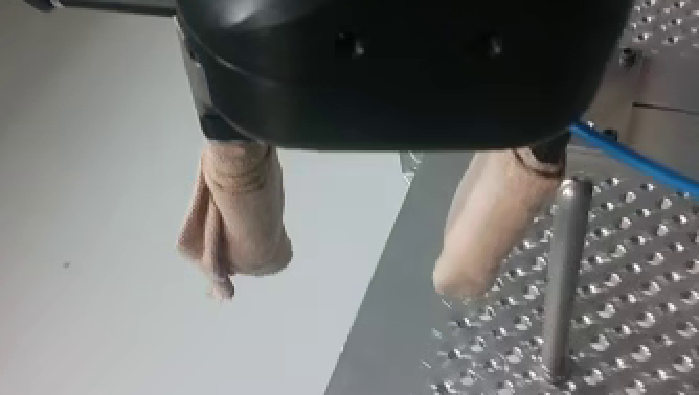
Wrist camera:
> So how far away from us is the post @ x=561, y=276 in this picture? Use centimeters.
26.1 centimeters
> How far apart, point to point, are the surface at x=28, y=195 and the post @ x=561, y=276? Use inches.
60.4 inches
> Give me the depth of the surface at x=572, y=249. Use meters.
0.244 meters
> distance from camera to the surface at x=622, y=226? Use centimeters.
38.9 centimeters
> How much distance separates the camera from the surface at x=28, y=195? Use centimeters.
152.7 centimeters
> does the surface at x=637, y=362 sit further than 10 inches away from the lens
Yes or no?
Yes
